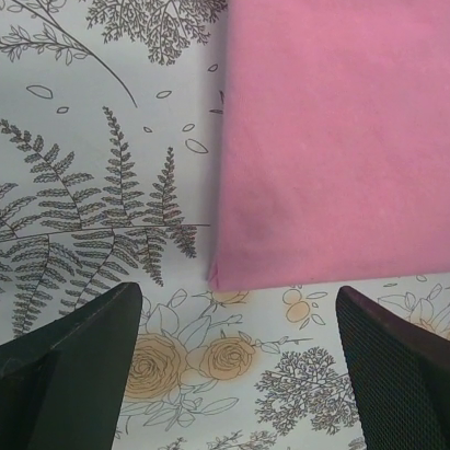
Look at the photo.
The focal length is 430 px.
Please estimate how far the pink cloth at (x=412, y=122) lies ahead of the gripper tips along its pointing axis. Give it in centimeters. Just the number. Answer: 7.2
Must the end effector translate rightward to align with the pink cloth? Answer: yes
